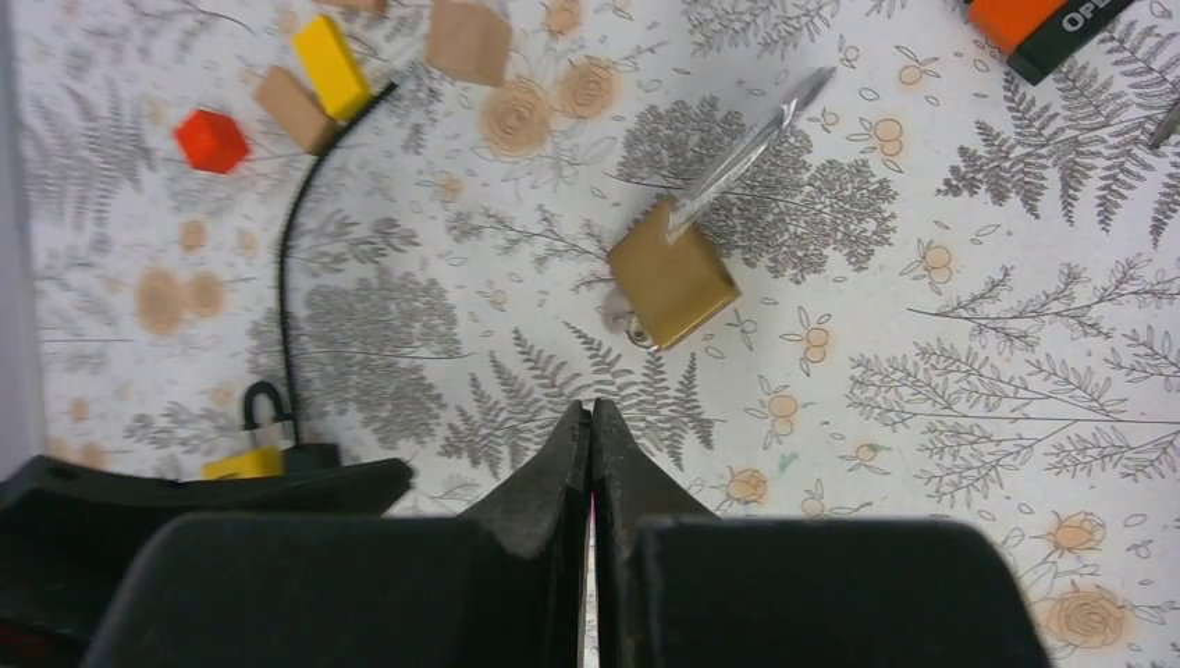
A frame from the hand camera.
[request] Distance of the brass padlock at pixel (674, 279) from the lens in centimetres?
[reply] Somewhere near 27.3 cm.
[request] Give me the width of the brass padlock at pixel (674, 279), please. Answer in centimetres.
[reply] 4.5 cm
